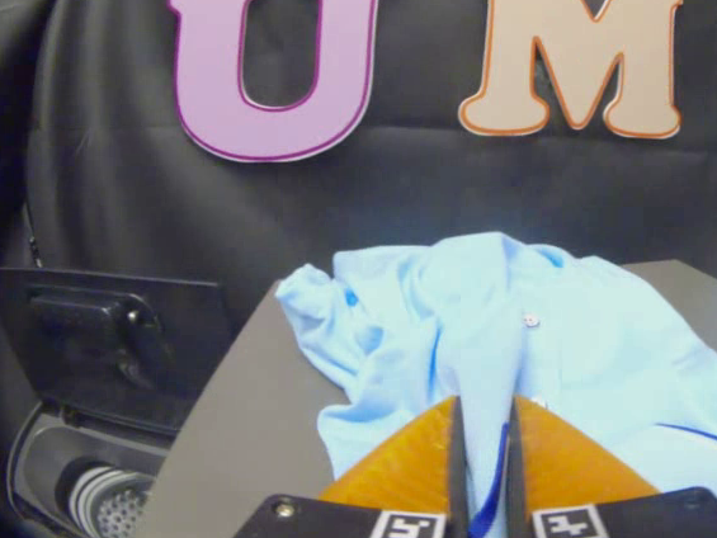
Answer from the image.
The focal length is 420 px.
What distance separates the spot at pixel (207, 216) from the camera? Roughly 54.1 centimeters
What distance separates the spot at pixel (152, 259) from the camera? Roughly 57.1 centimeters
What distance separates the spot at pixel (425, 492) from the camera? Roughly 8.6 centimeters
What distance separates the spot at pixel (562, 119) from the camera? Roughly 42.8 centimeters
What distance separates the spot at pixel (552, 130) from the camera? Roughly 43.5 centimeters
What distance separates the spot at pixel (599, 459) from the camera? Roughly 8.6 centimeters
